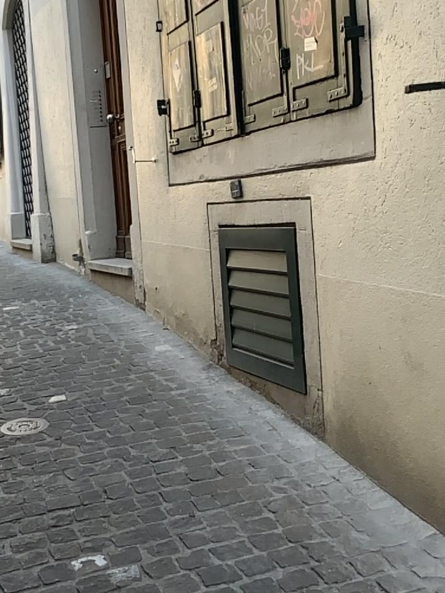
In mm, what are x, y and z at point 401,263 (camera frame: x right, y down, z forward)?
(519, -98, 2913)

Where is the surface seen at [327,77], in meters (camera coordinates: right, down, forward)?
(0.35, -0.72, 3.25)

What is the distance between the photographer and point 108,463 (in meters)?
3.53

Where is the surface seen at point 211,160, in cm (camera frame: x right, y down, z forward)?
(-5, -61, 443)

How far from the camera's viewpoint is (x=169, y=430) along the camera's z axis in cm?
382

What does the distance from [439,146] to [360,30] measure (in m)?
0.56

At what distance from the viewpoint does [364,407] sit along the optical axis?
3.26 meters

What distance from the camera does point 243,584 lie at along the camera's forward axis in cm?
266

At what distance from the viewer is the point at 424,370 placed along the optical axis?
9.38 ft

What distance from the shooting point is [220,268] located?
14.6ft

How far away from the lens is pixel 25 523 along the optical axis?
3.08m

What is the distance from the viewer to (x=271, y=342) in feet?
13.2

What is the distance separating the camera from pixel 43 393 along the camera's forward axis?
14.3 feet
